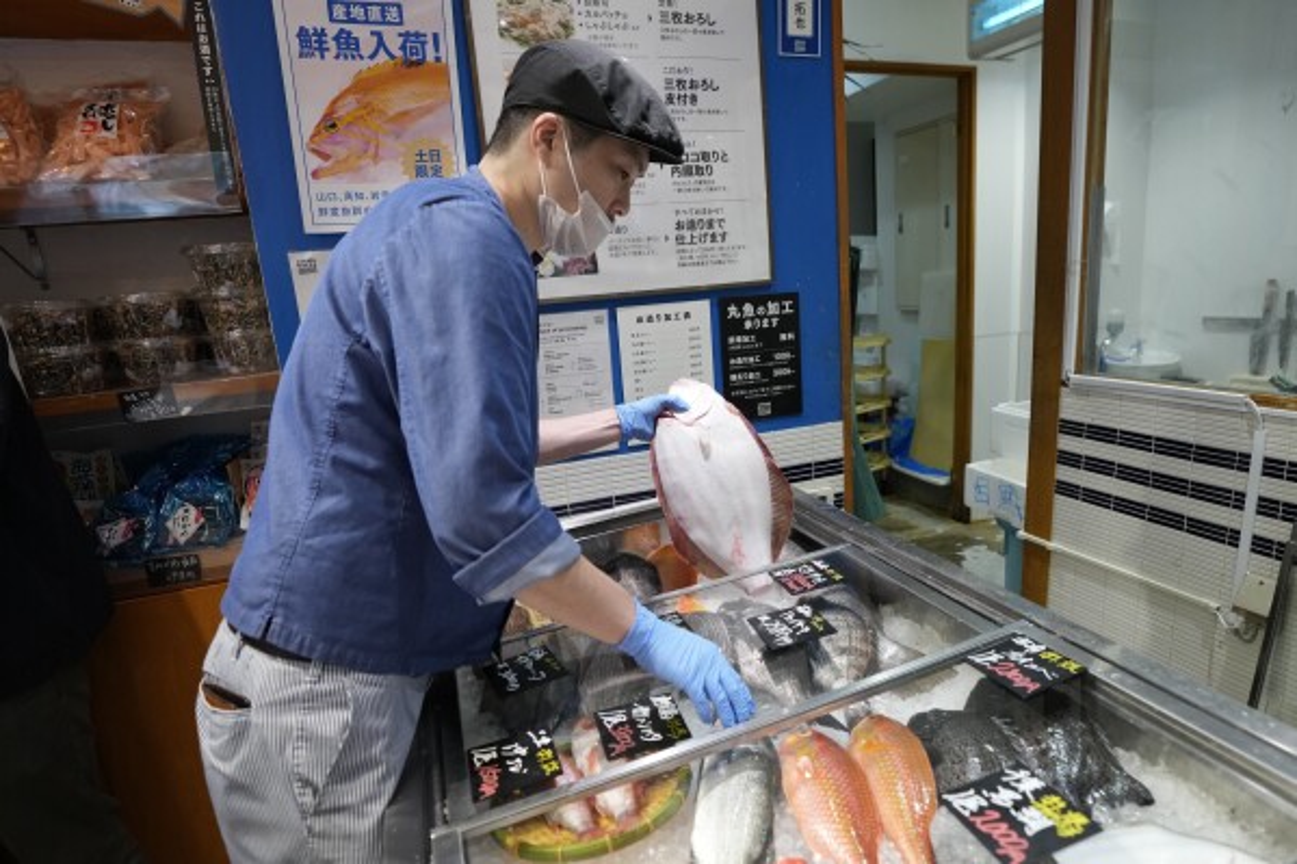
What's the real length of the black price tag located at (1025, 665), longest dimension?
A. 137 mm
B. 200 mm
A

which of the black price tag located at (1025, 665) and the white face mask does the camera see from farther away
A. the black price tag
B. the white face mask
B

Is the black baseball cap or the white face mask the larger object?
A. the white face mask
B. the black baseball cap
B

